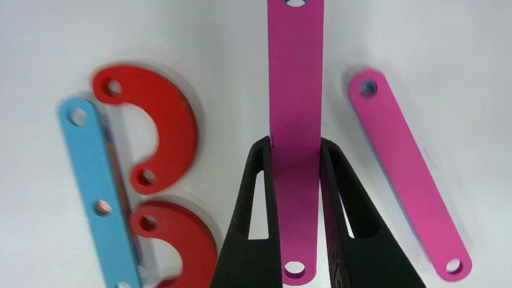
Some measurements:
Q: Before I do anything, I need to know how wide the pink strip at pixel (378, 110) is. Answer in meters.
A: 0.020 m
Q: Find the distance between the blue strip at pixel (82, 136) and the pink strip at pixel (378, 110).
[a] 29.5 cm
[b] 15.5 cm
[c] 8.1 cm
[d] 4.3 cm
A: [b] 15.5 cm
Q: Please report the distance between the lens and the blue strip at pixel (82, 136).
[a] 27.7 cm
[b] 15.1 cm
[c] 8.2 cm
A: [b] 15.1 cm
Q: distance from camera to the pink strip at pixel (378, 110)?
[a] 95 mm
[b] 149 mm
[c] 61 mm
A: [b] 149 mm
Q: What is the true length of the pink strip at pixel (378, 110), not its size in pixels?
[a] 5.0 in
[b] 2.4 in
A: [a] 5.0 in
